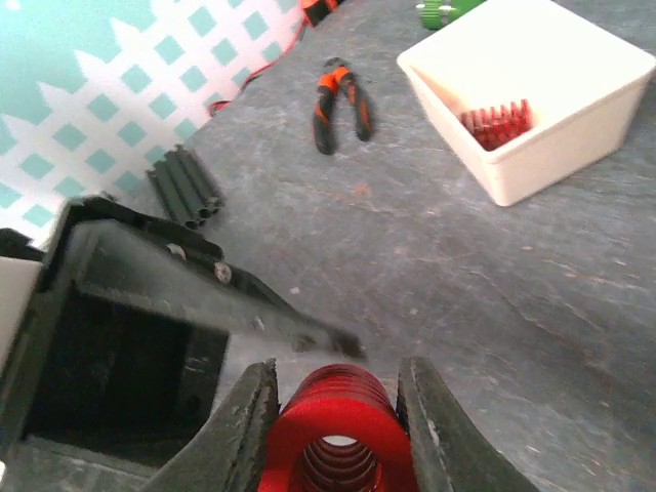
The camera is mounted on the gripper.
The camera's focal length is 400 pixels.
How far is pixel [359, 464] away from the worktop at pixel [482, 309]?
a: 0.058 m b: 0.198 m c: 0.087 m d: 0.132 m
b
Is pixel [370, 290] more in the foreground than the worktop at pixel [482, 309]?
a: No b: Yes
a
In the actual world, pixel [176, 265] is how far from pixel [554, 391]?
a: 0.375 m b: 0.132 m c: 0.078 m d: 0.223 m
d
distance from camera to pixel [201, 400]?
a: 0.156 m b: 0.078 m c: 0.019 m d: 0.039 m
a
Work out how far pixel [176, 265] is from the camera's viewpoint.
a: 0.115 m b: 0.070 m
a
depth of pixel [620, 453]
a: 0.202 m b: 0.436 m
a
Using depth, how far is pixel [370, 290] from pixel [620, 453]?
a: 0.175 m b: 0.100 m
a
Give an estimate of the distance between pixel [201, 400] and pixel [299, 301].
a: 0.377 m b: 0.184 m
b
